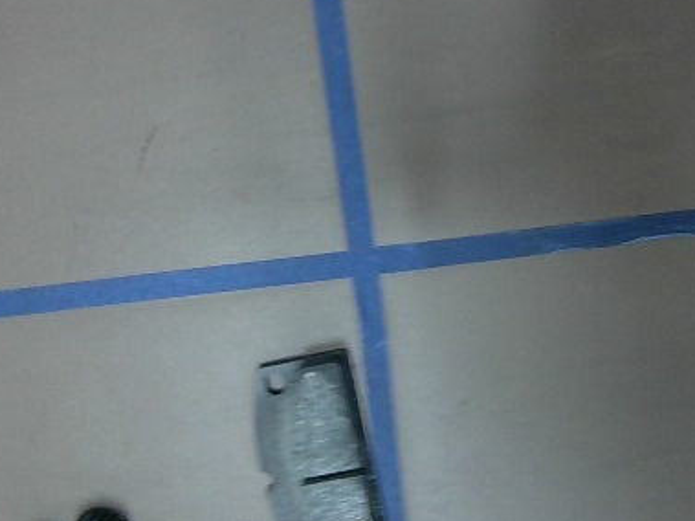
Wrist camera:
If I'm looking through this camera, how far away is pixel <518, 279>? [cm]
roughly 30.5 cm
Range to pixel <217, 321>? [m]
roughly 0.321 m
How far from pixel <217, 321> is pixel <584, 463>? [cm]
roughly 14.8 cm
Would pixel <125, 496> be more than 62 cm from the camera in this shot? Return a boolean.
false
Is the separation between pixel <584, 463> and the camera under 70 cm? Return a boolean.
true
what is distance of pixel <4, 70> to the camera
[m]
roughly 0.307 m
